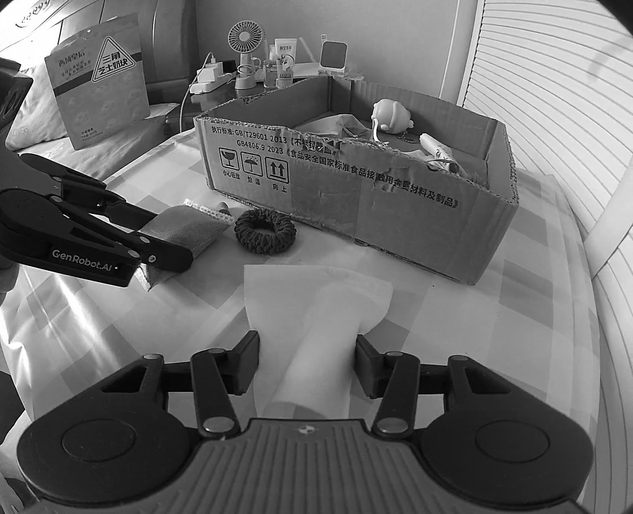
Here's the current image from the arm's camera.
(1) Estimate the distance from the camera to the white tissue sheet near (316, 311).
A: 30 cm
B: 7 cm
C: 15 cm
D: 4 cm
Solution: C
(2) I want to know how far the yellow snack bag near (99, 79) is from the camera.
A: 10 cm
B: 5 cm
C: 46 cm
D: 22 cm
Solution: C
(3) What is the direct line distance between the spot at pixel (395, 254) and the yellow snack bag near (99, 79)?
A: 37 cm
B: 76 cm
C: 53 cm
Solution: B
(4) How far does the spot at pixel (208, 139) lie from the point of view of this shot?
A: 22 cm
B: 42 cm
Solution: A
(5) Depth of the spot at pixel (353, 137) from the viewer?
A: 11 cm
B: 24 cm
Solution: B
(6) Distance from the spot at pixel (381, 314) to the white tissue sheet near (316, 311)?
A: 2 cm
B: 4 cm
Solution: B
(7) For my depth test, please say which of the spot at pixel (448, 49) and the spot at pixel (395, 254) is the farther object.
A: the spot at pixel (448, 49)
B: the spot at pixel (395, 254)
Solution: A
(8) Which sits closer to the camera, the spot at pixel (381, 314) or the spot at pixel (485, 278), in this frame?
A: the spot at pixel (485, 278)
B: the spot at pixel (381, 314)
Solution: B
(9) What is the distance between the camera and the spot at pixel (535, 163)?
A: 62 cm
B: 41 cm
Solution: B
